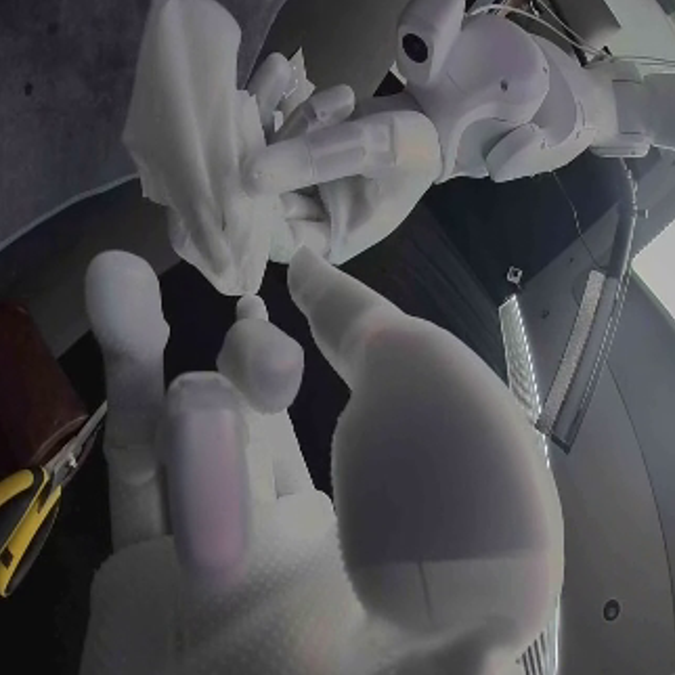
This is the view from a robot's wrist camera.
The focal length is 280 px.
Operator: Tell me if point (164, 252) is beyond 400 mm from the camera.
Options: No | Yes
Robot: No
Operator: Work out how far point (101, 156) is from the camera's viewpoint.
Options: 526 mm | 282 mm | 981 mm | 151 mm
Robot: 151 mm
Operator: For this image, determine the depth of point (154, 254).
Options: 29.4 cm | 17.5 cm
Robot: 29.4 cm
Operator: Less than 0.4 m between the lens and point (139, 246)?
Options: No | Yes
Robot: Yes
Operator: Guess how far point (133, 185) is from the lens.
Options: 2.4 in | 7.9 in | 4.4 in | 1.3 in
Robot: 7.9 in
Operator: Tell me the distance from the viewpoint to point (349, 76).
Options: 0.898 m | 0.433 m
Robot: 0.433 m
